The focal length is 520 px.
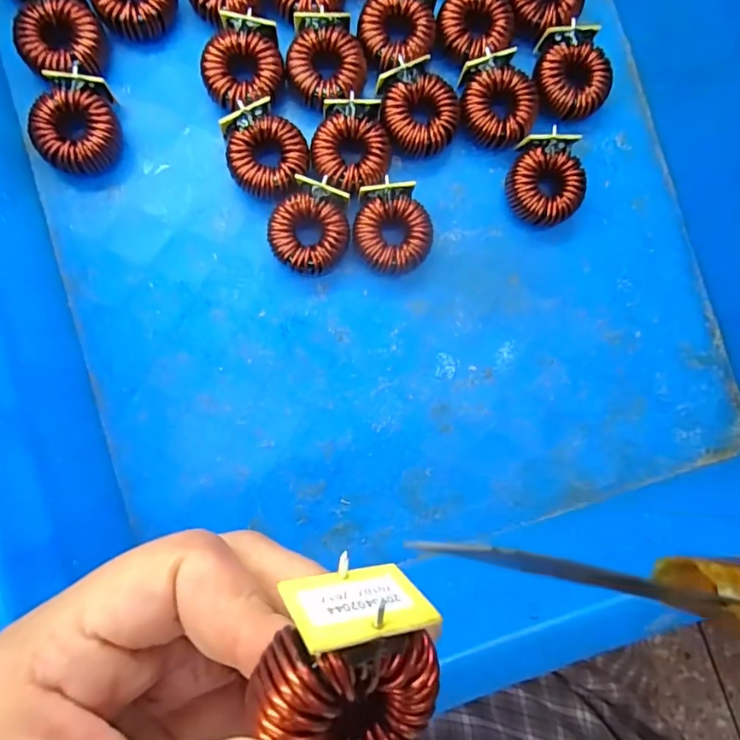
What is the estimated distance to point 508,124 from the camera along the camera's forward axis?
24.5cm

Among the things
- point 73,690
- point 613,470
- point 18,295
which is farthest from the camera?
point 613,470

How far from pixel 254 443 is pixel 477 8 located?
23.2cm

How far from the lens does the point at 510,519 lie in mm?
249

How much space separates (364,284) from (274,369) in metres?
0.059

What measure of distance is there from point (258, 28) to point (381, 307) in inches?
5.44

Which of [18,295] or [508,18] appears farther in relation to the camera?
[508,18]

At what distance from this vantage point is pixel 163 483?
9.41 inches

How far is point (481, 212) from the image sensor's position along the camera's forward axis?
258 millimetres

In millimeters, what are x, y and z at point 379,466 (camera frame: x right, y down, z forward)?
(5, 46, 248)

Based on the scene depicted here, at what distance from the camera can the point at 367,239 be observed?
0.236 m

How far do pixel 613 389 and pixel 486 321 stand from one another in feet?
0.236

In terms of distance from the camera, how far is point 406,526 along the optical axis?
24.6 centimetres

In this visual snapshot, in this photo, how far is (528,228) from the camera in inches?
10.18

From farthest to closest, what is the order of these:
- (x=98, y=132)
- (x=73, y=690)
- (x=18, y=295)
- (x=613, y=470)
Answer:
(x=613, y=470) → (x=98, y=132) → (x=18, y=295) → (x=73, y=690)

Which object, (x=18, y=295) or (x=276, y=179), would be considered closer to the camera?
(x=18, y=295)

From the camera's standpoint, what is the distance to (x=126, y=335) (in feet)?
0.788

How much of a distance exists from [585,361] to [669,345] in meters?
0.043

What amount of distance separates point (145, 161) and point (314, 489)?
175 mm

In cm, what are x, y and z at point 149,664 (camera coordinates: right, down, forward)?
(-4.9, 6.6, 11.6)

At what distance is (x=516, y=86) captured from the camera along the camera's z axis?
24.6cm

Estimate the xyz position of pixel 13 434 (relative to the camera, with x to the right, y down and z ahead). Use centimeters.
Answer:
(-11.7, 2.1, 17.1)

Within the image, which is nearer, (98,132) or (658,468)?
(98,132)
